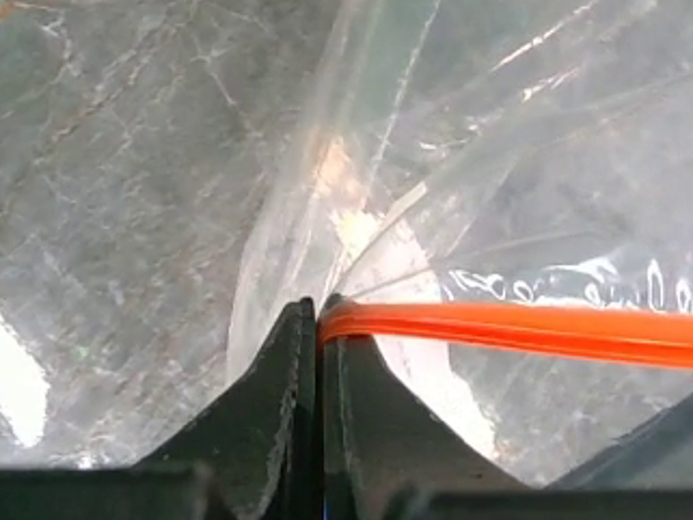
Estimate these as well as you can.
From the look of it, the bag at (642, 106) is 39.3 cm from the camera.
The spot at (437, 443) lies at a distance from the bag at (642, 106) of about 34.2 cm.
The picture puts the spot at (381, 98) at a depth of 35.9 cm.
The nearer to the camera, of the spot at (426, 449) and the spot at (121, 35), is the spot at (426, 449).
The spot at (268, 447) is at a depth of 8.7 cm.
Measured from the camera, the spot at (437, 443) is 9.0 cm away.
